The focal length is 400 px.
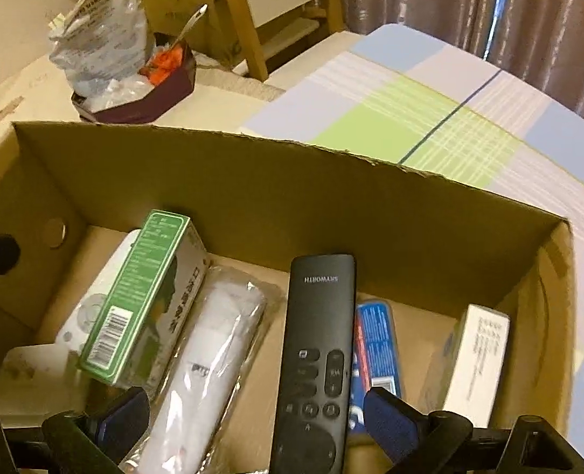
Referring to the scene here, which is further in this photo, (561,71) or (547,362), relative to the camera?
(561,71)

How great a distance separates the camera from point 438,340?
0.25m

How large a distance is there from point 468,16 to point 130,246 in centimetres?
135.0

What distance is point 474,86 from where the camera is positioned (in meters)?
0.40

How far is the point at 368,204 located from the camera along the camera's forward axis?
196 millimetres

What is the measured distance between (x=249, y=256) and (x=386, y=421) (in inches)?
7.47

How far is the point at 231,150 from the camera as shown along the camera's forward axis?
0.19m

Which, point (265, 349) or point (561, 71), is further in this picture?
point (561, 71)

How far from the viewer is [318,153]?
0.18 m

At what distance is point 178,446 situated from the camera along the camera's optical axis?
0.706ft

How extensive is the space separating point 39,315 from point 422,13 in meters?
1.47

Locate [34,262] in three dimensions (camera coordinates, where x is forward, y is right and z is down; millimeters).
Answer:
(268, -200, 14)

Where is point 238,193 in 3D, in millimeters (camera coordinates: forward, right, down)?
(224, -29, -24)

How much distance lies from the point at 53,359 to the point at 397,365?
0.21m

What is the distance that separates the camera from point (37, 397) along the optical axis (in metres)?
0.19

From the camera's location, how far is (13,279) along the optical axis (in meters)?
0.25

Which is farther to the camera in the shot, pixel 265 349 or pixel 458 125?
pixel 458 125

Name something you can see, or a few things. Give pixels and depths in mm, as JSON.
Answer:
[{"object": "spoon", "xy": [194, 20], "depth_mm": 856}, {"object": "open cardboard box", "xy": [308, 183], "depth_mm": 197}, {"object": "black Skyworth remote", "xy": [311, 376], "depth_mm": 202}, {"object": "white box", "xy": [478, 355], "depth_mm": 177}, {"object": "green box", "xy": [141, 296], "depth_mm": 224}, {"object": "blue pack", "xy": [378, 349], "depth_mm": 223}]
